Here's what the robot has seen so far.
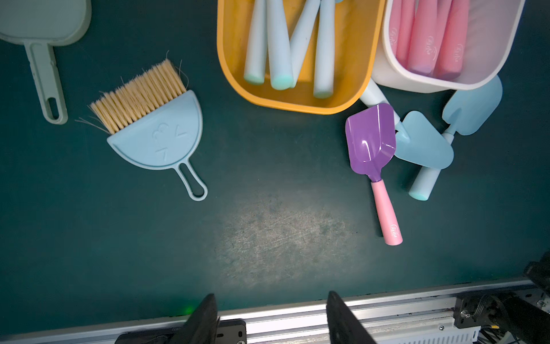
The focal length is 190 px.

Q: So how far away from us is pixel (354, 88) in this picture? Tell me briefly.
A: Approximately 21.8 cm.
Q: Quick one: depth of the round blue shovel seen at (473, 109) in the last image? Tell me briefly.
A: 29.4 cm, roughly.
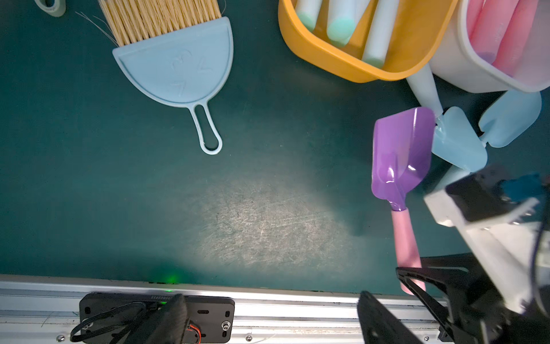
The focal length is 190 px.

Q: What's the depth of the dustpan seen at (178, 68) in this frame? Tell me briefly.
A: Maybe 20.7 cm.
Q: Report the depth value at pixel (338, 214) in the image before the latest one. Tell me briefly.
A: About 31.1 cm from the camera.
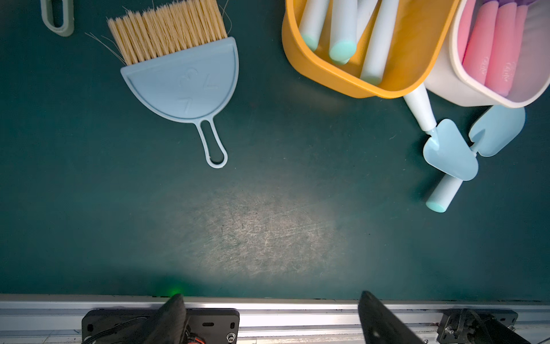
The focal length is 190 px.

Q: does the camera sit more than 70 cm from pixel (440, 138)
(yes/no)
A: no
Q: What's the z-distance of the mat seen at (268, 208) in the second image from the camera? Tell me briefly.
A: Maybe 27.0 cm.
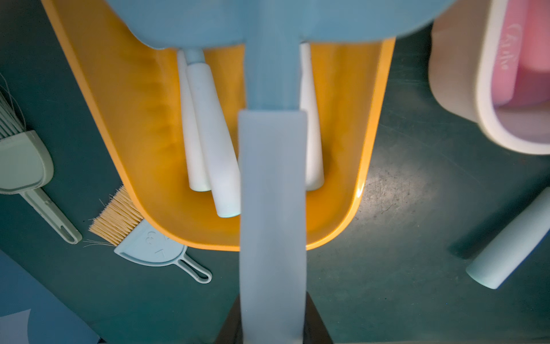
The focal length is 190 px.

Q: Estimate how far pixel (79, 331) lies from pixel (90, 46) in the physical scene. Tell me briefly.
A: It's about 52.8 cm.
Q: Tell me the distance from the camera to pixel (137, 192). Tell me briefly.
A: Close to 13.9 cm.
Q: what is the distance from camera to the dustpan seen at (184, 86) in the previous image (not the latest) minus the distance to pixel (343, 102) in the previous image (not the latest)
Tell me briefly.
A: Just about -4.4 cm.
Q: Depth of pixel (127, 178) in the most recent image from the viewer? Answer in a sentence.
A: The camera is 13.2 cm from pixel (127, 178) in the most recent image.
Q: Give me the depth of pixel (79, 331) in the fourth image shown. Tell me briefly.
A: Around 38.1 cm.
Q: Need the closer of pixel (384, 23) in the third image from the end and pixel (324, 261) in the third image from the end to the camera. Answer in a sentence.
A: Pixel (384, 23) in the third image from the end is in front.
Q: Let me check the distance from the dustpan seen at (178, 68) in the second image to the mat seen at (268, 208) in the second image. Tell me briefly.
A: About 18.9 cm apart.
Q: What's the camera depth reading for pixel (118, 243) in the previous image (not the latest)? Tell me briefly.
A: 24.3 cm.
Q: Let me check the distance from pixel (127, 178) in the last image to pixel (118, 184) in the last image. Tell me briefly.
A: 12.3 cm
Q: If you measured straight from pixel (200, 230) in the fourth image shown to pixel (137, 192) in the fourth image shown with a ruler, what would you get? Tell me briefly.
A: ~5.7 cm
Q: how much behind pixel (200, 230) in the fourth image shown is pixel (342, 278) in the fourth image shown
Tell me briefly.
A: About 9.4 cm further away.
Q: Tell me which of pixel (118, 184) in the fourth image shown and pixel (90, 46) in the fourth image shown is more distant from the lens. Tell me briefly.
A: I'd go with pixel (118, 184) in the fourth image shown.
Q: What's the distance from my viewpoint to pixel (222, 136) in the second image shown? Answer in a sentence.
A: The camera is 23.7 cm from pixel (222, 136) in the second image shown.
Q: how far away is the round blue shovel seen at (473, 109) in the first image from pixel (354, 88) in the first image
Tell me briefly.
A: About 22.7 cm apart.
